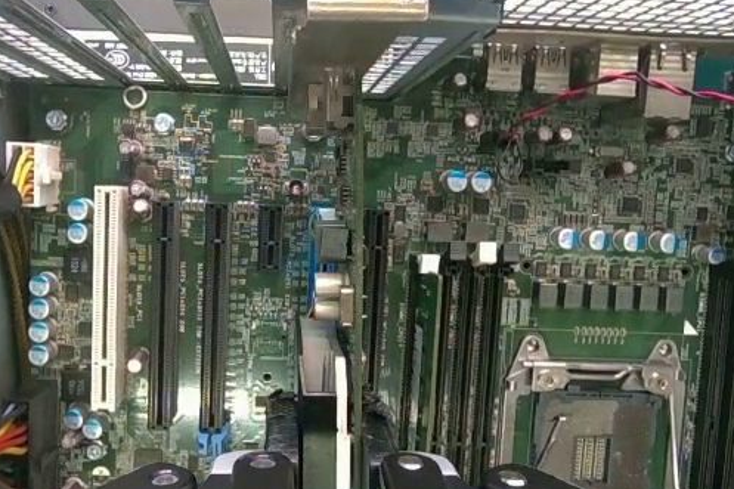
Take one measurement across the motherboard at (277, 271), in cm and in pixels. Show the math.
Real size ≈ 27.4 cm
Edge pixels: (32, 254), (707, 301)
Apparent size = √((707 − 32)² + (301 − 254)²) = 677 px
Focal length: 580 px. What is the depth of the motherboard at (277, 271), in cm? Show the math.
Distance from the camera = focal length × real size ÷ apparent size = 580 × 27.4 ÷ 677 = 23.5 cm
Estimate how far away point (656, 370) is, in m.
0.234
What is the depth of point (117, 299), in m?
0.219
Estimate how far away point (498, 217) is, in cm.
23.2
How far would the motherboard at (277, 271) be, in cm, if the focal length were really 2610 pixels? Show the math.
Distance from the camera = focal length × real size ÷ apparent size = 2610 × 27.4 ÷ 677 = 105.6 cm
